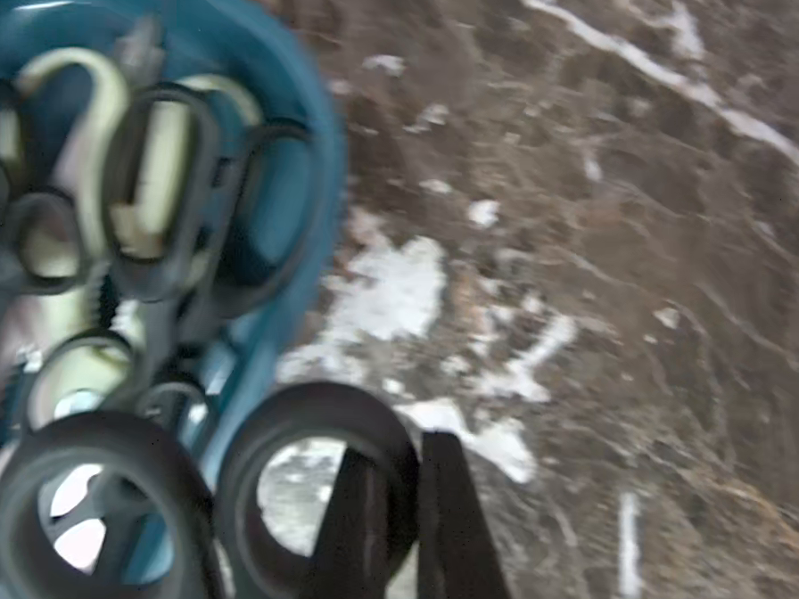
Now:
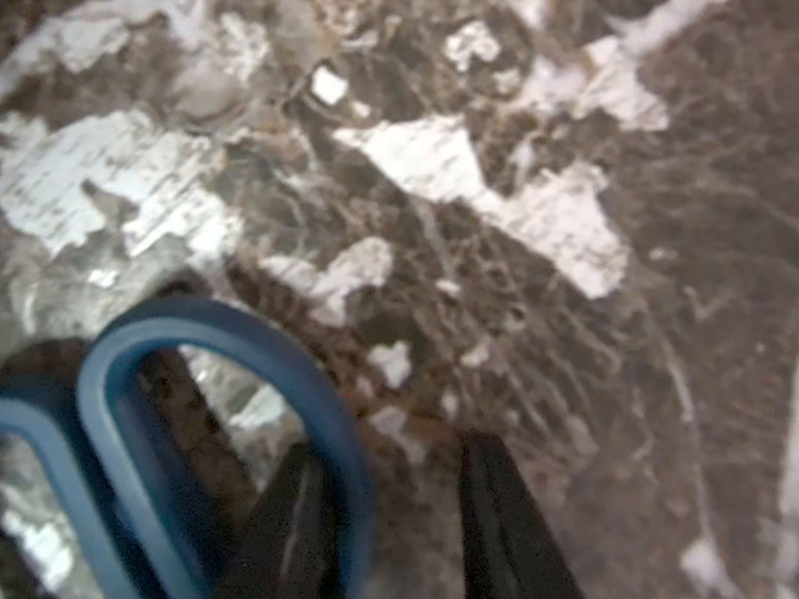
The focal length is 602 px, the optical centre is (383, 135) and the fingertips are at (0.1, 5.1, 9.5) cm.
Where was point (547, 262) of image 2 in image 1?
[497, 466]
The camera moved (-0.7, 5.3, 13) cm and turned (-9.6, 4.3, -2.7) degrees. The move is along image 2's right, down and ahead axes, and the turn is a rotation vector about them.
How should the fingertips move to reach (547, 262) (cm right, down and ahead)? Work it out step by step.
Match in image 1: (497, 466)
Lens distortion: small
Without the rotation = (497, 466) rotated by (9.6, -4.3, 2.7) degrees = (432, 346)
Disparity in x = 432 - 547 = -115 px
Pixels from centre = 432 - 383 = 49 px
Depth = (focal length * move right - pixels from centre * move ahead) / disparity = (602 * (-0.7) - 49 * 13) / (-115) = (-421.4 - 637) / (-115) = -1058.4 / (-115) = 9.2 cm
Right of the camera = (x - centre x) * depth / focal length = (547 - 383) * 9.2 / 602 = 2.5 cm
Down from the camera = (y - centre y) * depth / focal length = (262 - 135) * 9.2 / 602 = 1.9 cm
From the fingertips = (right, down, depth) - fingertips = (2.5, 1.9, 9.2) - (0.1, 5.1, 9.5) = (2.4, -3.2, -0.3) cm
Between the fingers? no
